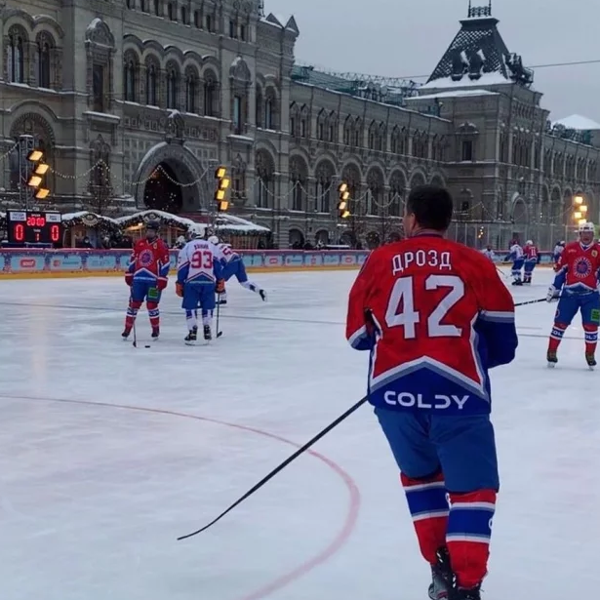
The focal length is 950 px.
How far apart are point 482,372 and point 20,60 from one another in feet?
120

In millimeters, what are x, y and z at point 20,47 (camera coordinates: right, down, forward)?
(-10804, -9787, 36664)

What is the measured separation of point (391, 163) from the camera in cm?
6149

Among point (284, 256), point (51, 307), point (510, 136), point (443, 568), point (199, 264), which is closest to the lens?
point (443, 568)

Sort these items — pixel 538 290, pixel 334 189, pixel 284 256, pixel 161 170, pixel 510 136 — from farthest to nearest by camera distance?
1. pixel 510 136
2. pixel 334 189
3. pixel 161 170
4. pixel 284 256
5. pixel 538 290

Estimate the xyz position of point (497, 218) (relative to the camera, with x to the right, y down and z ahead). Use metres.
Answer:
(13.99, -5.82, 66.89)

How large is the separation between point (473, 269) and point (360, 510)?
6.34 ft

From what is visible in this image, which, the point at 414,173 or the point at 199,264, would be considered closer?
the point at 199,264

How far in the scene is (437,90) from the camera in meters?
70.3

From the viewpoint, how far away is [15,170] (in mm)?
36092

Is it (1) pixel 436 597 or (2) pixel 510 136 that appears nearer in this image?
(1) pixel 436 597

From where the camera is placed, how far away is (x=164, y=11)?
138 ft

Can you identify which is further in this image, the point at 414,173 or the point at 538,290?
the point at 414,173

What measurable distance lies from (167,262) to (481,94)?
5832 cm

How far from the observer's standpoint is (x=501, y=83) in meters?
68.6

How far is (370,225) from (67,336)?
45.6 m

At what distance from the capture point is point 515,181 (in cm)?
6952

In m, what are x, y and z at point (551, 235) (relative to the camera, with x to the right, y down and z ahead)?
(15.68, -4.01, 58.67)

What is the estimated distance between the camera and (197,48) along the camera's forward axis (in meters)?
44.3

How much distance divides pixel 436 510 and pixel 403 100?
66.2 meters

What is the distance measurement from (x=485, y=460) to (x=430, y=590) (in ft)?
2.09

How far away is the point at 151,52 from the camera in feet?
138

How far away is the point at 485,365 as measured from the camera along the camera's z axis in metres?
3.45
